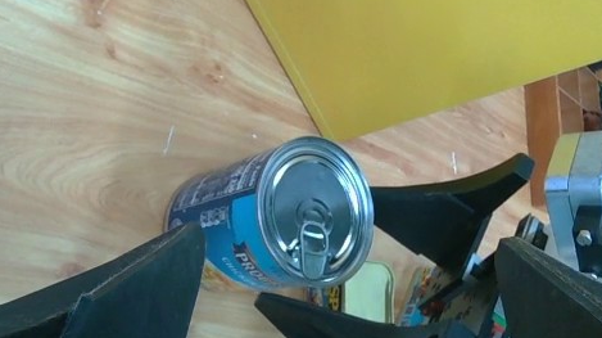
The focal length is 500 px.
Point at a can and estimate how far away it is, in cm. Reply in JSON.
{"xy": [285, 216], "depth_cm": 26.1}
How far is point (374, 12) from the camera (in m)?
0.347
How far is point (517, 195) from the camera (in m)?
0.684
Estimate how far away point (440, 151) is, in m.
0.572
